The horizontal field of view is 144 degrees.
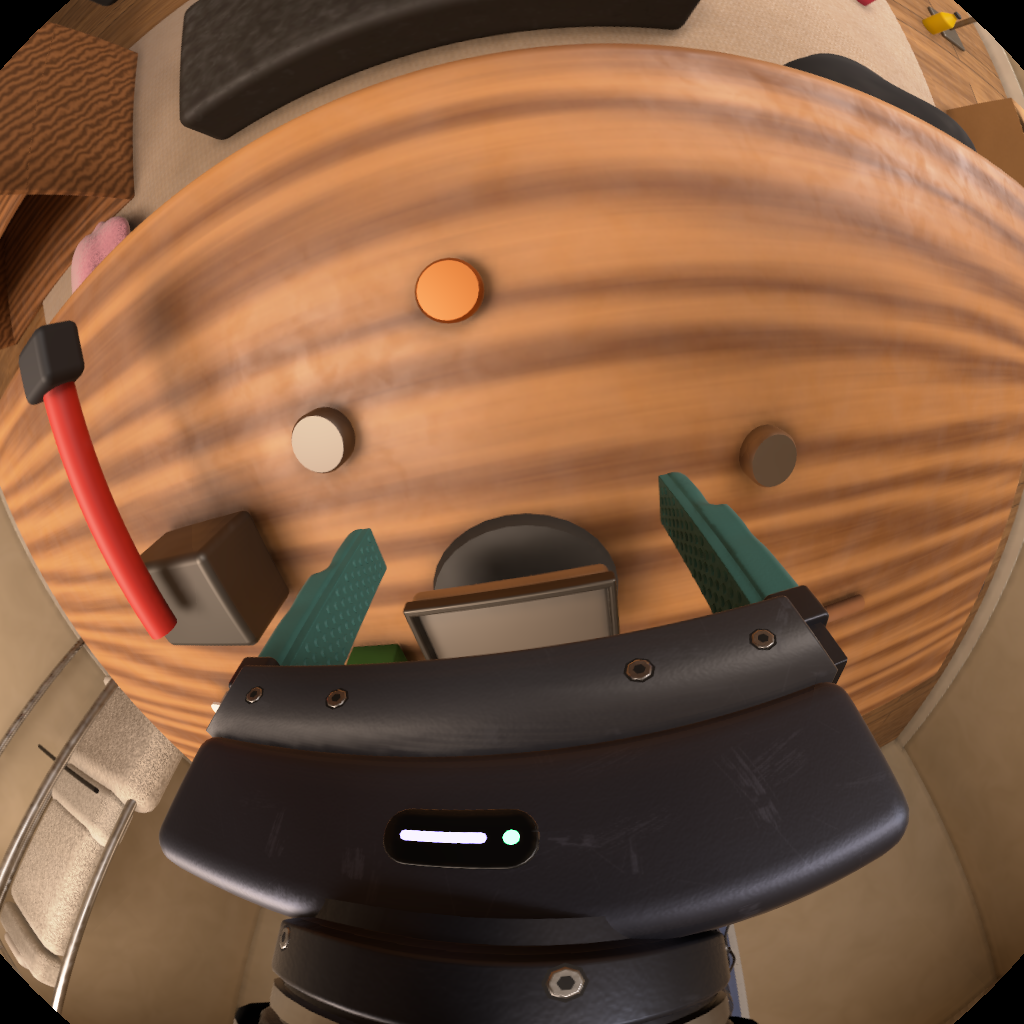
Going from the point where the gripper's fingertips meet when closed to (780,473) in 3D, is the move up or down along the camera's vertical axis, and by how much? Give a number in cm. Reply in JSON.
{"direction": "up", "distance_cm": 3.3}

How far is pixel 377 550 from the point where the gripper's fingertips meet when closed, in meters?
0.056

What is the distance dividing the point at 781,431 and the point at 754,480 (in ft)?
0.134

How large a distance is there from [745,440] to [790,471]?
0.043 m

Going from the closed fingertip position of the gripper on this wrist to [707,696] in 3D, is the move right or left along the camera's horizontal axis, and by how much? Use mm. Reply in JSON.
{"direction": "right", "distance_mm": 26}

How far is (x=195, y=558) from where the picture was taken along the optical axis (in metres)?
0.226

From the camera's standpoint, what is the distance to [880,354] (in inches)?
8.48

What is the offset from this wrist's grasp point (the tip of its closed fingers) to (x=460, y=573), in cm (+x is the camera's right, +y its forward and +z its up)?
(-3.8, 14.0, -4.0)

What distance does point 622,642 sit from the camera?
6.1 centimetres

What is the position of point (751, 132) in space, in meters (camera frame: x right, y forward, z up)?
(0.160, 0.152, 0.254)

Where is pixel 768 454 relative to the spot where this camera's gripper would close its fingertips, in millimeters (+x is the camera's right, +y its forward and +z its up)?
(178, 91, 45)

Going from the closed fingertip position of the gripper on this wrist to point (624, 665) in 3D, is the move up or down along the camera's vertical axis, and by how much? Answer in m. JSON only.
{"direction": "down", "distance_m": 0.018}

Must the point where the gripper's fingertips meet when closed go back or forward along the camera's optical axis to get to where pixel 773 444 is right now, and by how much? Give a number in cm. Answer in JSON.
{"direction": "forward", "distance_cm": 8.7}

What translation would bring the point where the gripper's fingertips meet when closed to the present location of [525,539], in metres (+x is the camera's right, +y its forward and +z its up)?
(0.009, 0.127, -0.014)

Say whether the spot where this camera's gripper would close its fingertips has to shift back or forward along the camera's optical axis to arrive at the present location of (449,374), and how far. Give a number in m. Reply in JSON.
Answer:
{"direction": "forward", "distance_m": 0.091}

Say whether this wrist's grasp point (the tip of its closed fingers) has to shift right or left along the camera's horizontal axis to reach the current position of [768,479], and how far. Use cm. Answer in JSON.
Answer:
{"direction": "right", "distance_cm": 18.3}

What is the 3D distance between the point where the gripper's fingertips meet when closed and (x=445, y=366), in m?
0.137

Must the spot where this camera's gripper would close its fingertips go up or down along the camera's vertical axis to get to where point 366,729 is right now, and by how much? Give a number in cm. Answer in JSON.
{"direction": "down", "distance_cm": 2.9}

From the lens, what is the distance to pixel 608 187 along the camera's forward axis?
7.30 inches

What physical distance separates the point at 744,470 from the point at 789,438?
0.137ft
